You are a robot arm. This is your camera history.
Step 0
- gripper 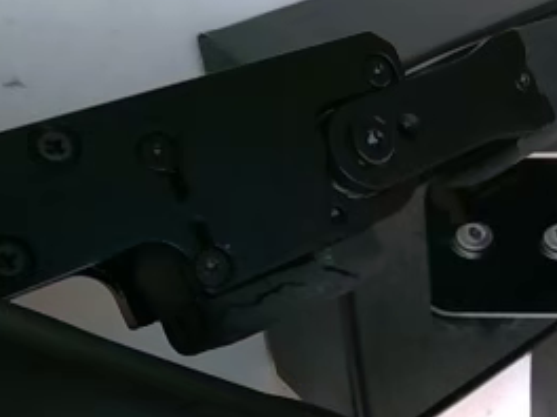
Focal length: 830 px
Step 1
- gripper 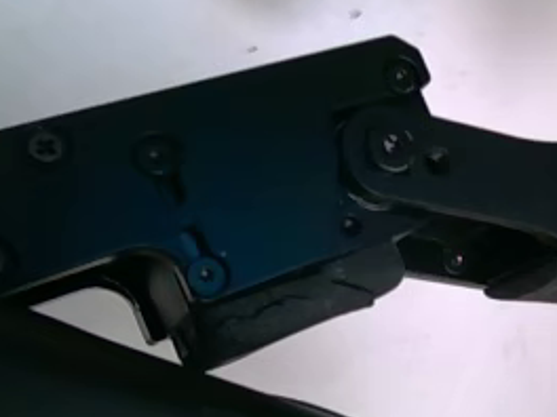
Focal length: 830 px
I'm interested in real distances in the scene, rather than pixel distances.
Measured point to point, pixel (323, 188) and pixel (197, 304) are 1.8 centimetres apart.
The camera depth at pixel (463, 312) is 42.9 centimetres.
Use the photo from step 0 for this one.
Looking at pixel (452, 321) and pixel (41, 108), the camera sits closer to pixel (41, 108).
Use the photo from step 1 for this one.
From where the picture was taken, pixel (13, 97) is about 21.5 centimetres away.
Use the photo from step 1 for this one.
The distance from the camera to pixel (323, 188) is 8.9 centimetres.
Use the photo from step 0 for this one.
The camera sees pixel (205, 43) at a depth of 15.7 centimetres.
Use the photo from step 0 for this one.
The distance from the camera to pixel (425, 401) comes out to 18.0 centimetres.
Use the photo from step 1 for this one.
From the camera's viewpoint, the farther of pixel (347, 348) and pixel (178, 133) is pixel (347, 348).
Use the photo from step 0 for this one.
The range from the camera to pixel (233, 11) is 15.9 centimetres.
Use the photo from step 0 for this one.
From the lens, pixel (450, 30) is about 14.4 centimetres away.
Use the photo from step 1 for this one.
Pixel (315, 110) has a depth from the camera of 9.1 centimetres.
